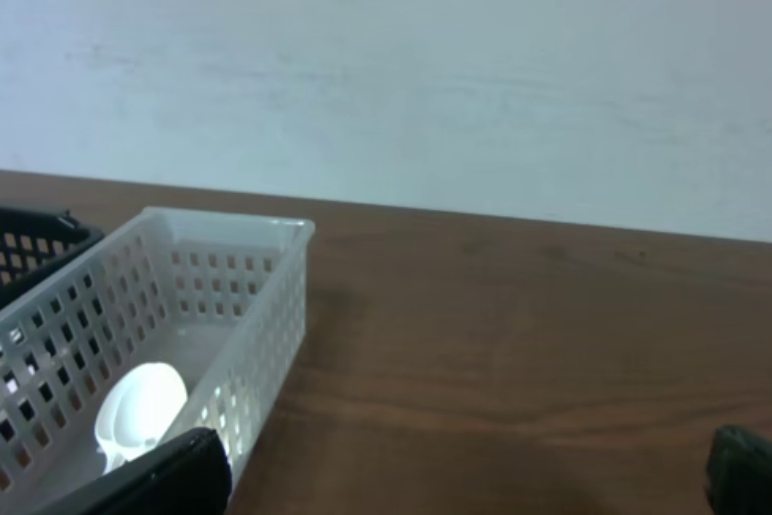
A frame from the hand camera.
Side offset from my fingertips to the white basket @ 180,294? Reply in plain English. -> That's 21.1 centimeters left.
Distance the end effector must still advance to draw level with the black basket @ 18,244? Reply in plain English. -> 24.9 centimeters from the fingertips.
To get my fingers lined up with the black basket @ 18,244, which way and how far do I move sideways? Reply in plain English. -> 29.9 centimeters left to line up with the black basket @ 18,244.
How far does the TCP still need to travel forward to reach the level of the white basket @ 180,294? Reply in plain English. -> 27.2 centimeters more.
